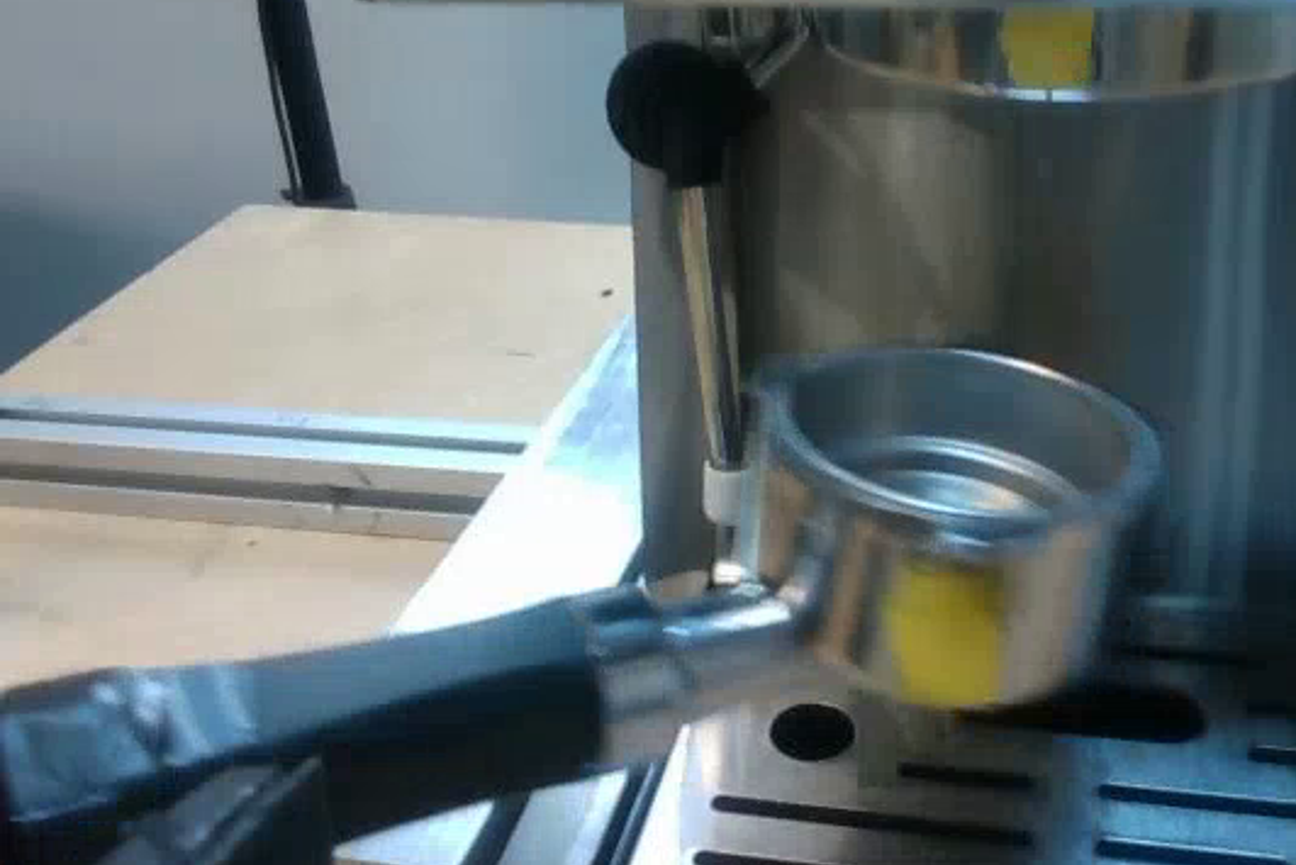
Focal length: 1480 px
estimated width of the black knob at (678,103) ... 0.027 metres
